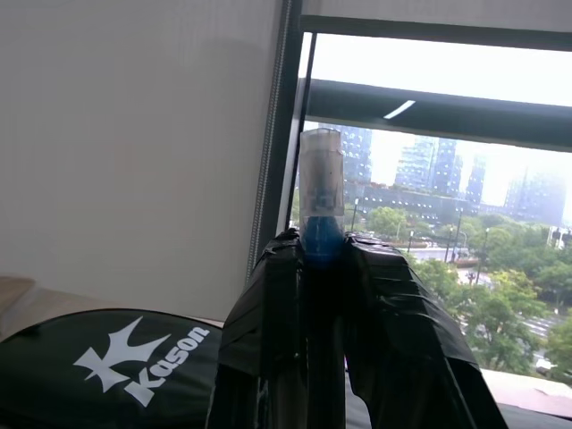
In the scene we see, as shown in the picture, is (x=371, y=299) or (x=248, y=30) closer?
(x=371, y=299)

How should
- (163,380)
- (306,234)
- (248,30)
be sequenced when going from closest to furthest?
1. (306,234)
2. (163,380)
3. (248,30)

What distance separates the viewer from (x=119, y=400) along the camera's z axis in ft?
0.94

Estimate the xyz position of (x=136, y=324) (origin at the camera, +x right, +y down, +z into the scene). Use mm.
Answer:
(-166, 127, 401)

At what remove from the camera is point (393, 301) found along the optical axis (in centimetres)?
6.3

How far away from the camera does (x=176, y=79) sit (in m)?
0.65

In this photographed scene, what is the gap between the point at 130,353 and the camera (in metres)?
0.35

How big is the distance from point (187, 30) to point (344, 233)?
66.8 cm

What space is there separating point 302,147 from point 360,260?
0.04m

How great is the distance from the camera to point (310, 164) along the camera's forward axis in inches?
3.58

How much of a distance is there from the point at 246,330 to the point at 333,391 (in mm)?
31

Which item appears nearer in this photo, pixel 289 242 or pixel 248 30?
pixel 289 242

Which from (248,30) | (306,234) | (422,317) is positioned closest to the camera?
(422,317)

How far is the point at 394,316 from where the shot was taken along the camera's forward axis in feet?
0.20

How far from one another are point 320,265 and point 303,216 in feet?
0.04

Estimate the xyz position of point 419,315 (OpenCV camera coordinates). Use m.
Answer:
(0.024, 0.017, 0.061)

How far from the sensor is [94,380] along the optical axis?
0.31 metres

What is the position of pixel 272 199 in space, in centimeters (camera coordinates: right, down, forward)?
(-1.7, -2.6, 65.0)

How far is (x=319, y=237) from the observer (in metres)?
0.09

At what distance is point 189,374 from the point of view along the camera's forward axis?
1.068 feet

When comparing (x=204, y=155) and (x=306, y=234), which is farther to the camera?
(x=204, y=155)

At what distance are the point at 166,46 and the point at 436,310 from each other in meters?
0.71

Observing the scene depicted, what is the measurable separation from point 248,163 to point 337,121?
20.4 centimetres
